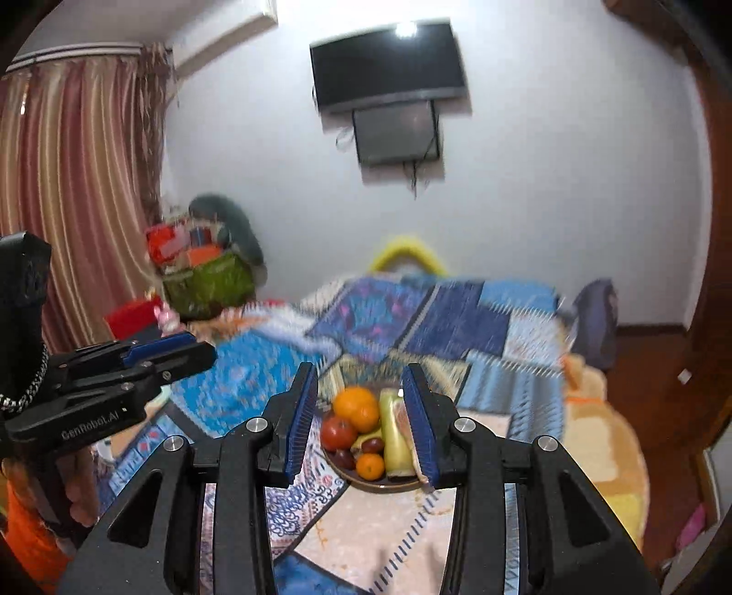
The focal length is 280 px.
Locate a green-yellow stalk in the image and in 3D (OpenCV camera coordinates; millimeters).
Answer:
(395, 435), at (44, 155, 305)

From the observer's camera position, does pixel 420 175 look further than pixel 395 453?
Yes

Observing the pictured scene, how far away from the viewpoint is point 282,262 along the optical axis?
169.8 cm

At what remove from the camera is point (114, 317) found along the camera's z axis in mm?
808

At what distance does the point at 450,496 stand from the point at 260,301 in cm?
183.2

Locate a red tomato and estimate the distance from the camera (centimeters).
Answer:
(337, 433), 32.3 centimeters

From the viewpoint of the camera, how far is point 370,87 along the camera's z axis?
104.6 centimetres

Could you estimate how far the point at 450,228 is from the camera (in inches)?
51.69

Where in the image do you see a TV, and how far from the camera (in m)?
(389, 78), 1.001 m

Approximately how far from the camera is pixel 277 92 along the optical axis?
48.47 inches

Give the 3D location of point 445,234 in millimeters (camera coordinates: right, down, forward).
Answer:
(438, -342, 1335)

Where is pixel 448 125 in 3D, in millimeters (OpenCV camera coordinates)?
(426, -836, 1089)

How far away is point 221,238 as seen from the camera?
1.51 m

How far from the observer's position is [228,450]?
63 mm

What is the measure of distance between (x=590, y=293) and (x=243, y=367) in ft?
4.88

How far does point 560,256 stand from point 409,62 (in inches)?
47.62

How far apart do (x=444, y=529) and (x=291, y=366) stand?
15.18 inches

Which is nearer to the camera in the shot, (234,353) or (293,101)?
(234,353)

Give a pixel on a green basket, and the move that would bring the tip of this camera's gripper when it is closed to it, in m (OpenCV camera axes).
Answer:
[208,286], offset (-0.835, -0.130, 1.305)

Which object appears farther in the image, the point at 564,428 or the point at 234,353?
the point at 234,353

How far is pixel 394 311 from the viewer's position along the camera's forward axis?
654mm

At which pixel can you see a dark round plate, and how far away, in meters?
(366, 483), 0.280 meters
